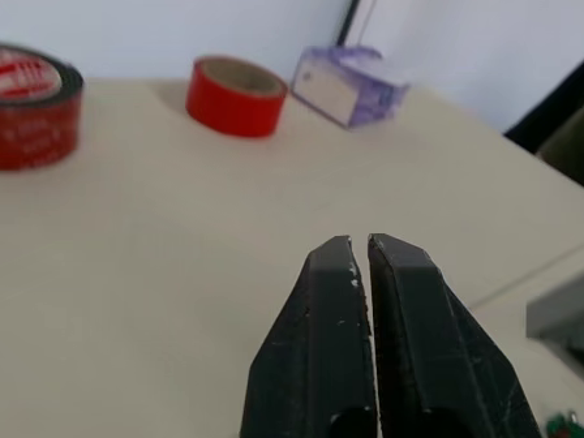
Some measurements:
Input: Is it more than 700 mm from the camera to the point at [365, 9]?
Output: yes
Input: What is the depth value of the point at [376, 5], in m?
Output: 1.03
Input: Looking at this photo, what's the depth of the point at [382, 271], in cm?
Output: 8
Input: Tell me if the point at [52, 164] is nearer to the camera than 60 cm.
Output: yes
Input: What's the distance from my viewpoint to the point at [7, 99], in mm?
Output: 354
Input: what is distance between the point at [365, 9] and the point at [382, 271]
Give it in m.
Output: 1.04
